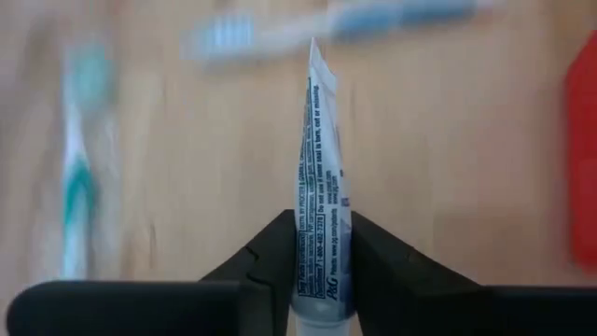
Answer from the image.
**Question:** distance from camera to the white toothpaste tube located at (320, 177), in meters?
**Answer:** I'd say 0.089 meters.

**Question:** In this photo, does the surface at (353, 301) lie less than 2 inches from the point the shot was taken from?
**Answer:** no

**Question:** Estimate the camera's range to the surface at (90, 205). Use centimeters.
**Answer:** 14.5 centimeters, roughly.

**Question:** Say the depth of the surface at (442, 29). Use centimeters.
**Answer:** I'd say 16.1 centimeters.

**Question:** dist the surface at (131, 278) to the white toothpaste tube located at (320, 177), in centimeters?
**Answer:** My estimate is 10.5 centimeters.

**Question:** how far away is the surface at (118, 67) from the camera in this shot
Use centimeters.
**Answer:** 17.8 centimeters, roughly.

